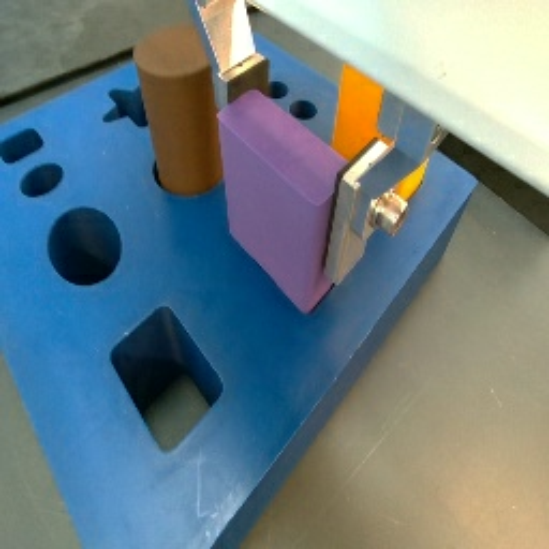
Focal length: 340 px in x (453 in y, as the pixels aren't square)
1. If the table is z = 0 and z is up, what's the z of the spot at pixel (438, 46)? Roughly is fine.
around 14 cm
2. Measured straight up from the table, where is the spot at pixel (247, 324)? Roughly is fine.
around 5 cm
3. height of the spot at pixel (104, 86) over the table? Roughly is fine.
around 6 cm
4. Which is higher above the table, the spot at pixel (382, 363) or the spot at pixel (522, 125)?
the spot at pixel (522, 125)
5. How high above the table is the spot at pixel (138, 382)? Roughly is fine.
around 2 cm
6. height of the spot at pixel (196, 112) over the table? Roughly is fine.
around 9 cm
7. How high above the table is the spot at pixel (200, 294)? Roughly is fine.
around 5 cm
